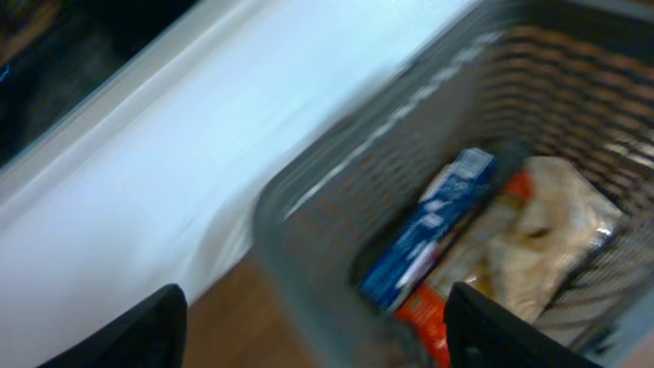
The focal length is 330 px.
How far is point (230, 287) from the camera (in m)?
0.657
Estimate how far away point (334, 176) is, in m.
0.401
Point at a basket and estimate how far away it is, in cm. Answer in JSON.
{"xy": [534, 75], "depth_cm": 43.7}
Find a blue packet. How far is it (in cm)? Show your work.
Location: (457, 188)
Edge pixels: (373, 303), (484, 151)
Size in the image = sqrt((484 - 373)^2 + (303 - 151)^2) = 188 px
Actual size ≈ 27.3 cm
Distance from the camera = focal length * actual size / size in the image = 330 * 27.3 / 188 = 47.9 cm
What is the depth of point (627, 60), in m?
0.353
